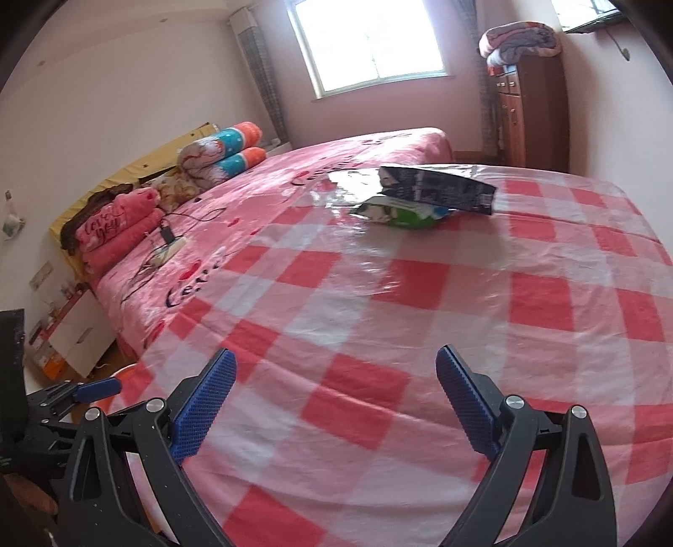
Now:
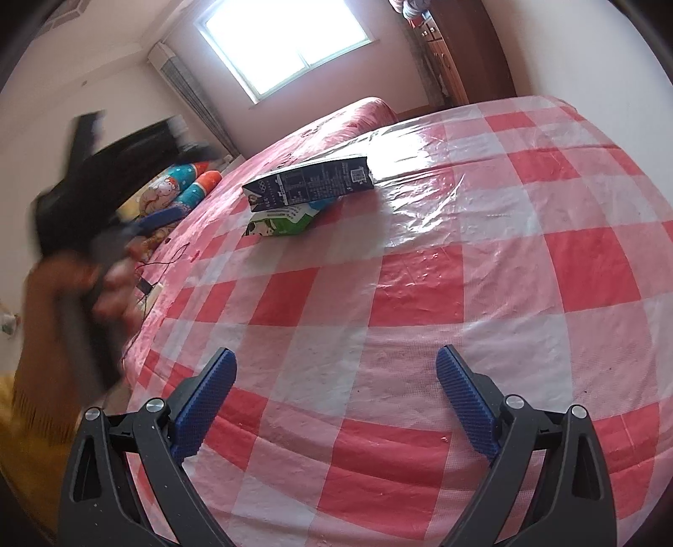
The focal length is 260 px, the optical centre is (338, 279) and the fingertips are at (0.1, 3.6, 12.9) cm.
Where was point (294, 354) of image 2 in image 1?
[437, 335]
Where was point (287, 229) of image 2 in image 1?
[409, 222]
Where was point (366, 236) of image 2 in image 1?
[490, 251]
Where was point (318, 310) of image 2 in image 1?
[457, 301]
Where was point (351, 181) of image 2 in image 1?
[478, 202]
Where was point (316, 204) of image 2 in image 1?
[439, 209]
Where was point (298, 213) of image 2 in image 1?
[424, 212]
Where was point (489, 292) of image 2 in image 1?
[587, 315]
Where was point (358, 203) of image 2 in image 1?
[476, 222]
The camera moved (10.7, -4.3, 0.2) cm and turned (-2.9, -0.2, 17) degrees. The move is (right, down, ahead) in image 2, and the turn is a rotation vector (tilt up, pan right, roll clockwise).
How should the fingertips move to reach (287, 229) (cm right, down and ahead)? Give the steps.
Same point in image 1: (409, 222)
Lens distortion: small
Without the rotation = (409, 222) rotated by (2.9, 0.2, -17) degrees = (389, 189)
Parallax in x = 389 - 287 = 102 px
Pixels from centre = 389 - 338 = 51 px
Depth = (focal length * move right - pixels from centre * move ahead) / parallax = (260 * 10.7 - 51 * 0.2) / 102 = (2782 - 10.2) / 102 = 2771.8 / 102 = 27.2 cm
Right of the camera ~ -5.6 cm
Down from the camera ~ -5.4 cm
From the fingertips = (right, down, depth) - fingertips = (-5.6, -5.4, 27.2) - (0.1, 3.6, 12.9) = (-5.7, -9.0, 14.3) cm
Between the fingers? no
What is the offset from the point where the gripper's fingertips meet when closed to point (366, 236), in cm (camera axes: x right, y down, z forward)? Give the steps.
Same point in image 1: (490, 251)
Lens distortion: too large to triangulate
Estimated depth ~ 21.0 cm
Right of the camera = (x - centre x) * depth / focal length = (366 - 338) * 21.0 / 260 = 2.3 cm
Down from the camera = (y - centre y) * depth / focal length = (236 - 279) * 21.0 / 260 = -3.5 cm
From the fingertips = (right, down, depth) - fingertips = (2.3, -3.5, 21.0) - (0.1, 3.6, 12.9) = (2.2, -7.1, 8.1) cm
Between the fingers? no
